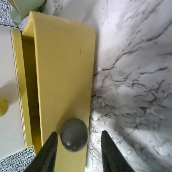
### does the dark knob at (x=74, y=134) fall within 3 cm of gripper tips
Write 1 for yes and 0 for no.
1

